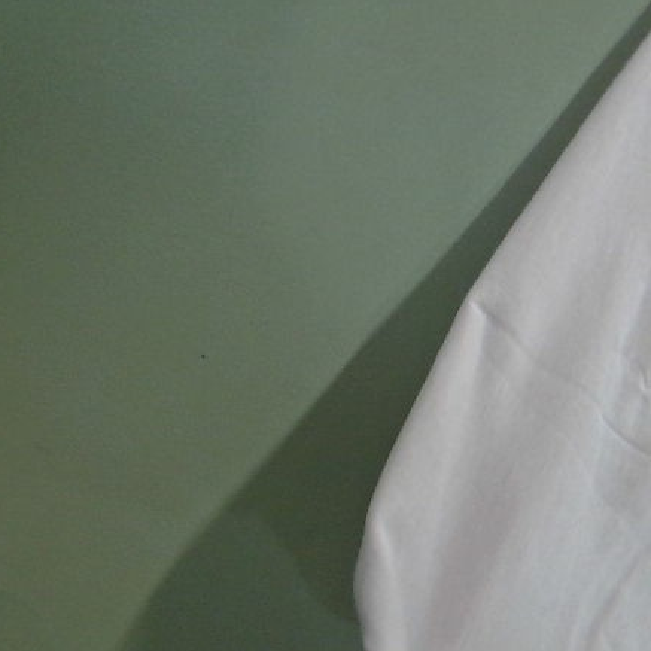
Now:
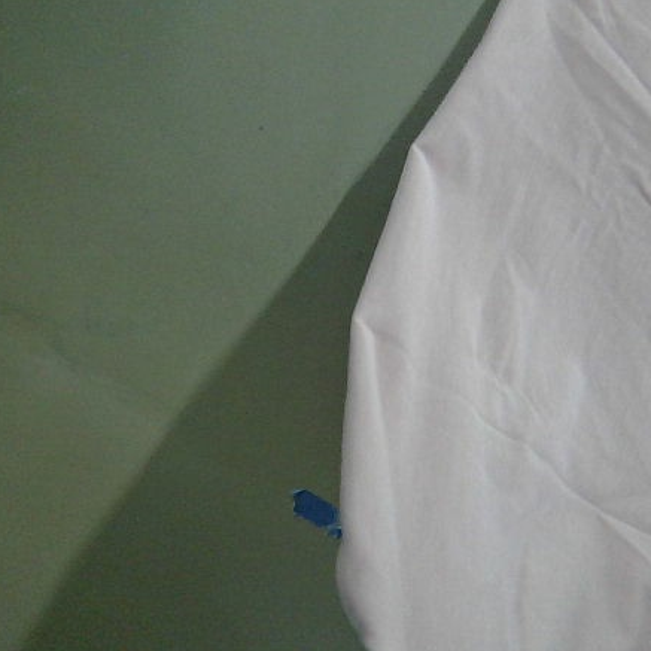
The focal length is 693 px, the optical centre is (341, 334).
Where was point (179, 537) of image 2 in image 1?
out of view
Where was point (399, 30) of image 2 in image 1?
[390, 243]
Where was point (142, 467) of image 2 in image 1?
out of view
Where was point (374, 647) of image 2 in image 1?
moved
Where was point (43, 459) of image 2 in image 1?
out of view
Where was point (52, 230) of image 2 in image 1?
out of view
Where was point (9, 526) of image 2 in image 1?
out of view
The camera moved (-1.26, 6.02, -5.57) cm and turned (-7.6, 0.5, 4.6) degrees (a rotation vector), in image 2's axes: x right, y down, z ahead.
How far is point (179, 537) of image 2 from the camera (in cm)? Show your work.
Same point in image 1: out of view, so can't triangulate
Estimated depth ≈ 27.1 cm
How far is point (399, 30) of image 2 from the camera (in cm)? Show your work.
Same point in image 1: (390, 243)
Lens distortion: small
Without the rotation = (390, 243) rotated by (7.6, -0.5, -4.6) degrees = (374, 144)
Shift in y = 144 − 30 = 114 px
Pixels from centre = 144 − 334 = -190 px
Depth = (focal length × move down − pixels from centre × move ahead) / shift = (693 × 6.02 − (-190) × (-5.57)) / 114 = (4171.86 − 1058.3) / 114 = 3113.56 / 114 = 27.3 cm
